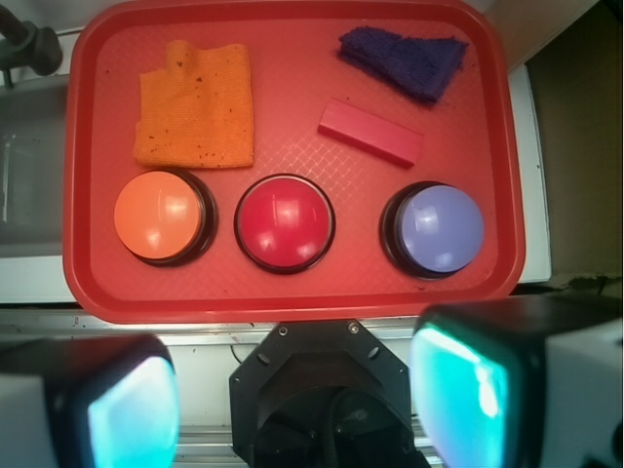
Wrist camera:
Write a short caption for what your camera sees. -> Domed buttons, cloths and a block on a tray
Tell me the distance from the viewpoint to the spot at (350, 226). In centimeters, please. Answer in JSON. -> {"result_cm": 32.9}
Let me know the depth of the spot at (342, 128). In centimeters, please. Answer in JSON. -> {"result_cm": 32.2}
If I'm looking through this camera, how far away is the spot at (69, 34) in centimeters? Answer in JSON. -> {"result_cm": 35.9}
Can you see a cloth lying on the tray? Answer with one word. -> Yes
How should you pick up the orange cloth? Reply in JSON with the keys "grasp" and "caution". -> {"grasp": "pinch a fold or raised edge of the fabric and lift", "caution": "avoid pressing the dome-shaped button beside it"}
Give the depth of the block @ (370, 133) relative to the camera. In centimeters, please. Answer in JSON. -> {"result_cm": 32.2}
